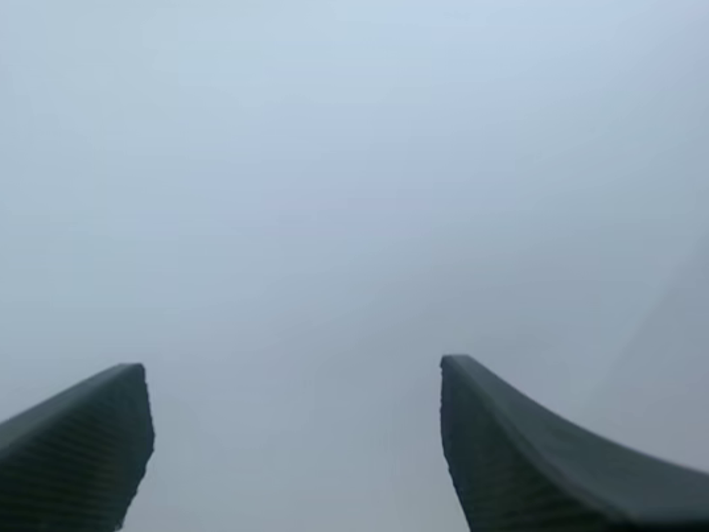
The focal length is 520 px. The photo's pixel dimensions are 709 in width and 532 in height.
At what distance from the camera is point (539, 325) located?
1.477ft

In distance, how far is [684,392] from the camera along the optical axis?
0.497 metres

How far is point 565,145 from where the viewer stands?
42.6 cm

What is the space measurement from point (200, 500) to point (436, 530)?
0.696 ft

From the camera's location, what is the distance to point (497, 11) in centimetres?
39.3

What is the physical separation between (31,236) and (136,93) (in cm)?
12.4

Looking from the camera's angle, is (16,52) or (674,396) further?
(674,396)

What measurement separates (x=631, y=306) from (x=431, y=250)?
20.5 cm

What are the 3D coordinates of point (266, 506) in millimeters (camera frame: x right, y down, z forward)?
(-73, 199, 425)

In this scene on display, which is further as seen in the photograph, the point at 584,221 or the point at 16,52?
the point at 584,221

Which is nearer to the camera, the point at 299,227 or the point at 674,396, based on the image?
the point at 299,227

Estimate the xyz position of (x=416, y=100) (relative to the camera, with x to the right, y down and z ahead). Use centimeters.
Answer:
(4.7, -12.4, 38.8)

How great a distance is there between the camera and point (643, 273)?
1.523 ft

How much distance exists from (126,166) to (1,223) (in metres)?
0.091

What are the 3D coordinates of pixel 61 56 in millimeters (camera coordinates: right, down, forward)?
(-199, -143, 346)

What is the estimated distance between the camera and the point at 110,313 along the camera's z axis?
1.220 feet

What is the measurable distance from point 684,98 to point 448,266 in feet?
0.845

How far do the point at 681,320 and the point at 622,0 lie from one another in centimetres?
29.0

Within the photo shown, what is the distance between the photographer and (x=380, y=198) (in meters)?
0.398

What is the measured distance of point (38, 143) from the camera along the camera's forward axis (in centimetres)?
34.9

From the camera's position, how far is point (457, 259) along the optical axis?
421 millimetres
